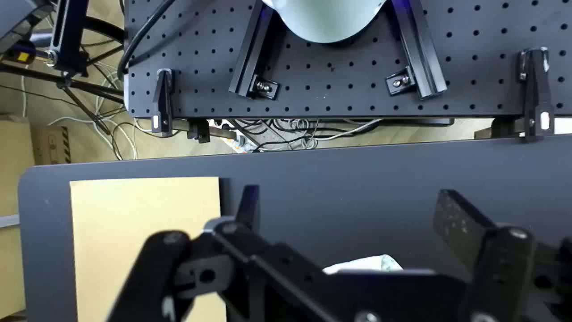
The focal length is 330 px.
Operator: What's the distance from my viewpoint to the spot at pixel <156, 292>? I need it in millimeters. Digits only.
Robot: 85
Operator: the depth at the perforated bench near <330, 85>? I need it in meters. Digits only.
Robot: 0.485
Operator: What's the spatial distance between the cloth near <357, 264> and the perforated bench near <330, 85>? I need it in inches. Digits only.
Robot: 10.2
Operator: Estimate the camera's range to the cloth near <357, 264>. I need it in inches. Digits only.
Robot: 17.9
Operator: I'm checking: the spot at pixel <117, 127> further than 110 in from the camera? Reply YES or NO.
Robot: NO
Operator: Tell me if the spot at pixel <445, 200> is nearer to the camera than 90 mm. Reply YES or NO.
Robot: NO
